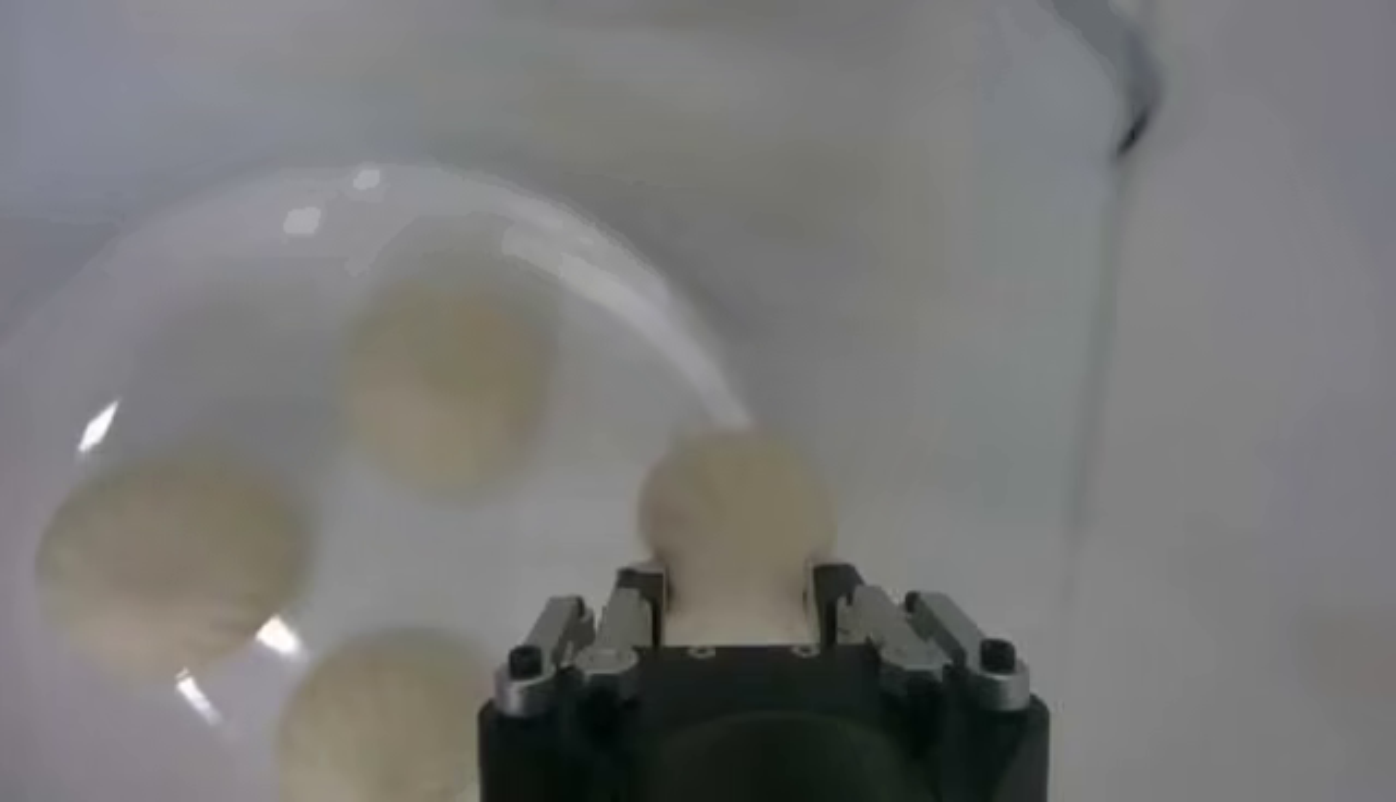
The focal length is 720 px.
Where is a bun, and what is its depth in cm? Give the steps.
Position in the image: (736, 515)
Opposite edges: (642, 538), (834, 538)
Apparent size = 834 - 642 = 192 px
Real size ≈ 6.2 cm
Depth = focal length · real size / apparent size = 720 · 6.2 / 192 = 23.2 cm
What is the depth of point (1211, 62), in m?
0.43
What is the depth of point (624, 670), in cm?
14.7
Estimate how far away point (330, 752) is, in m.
0.29
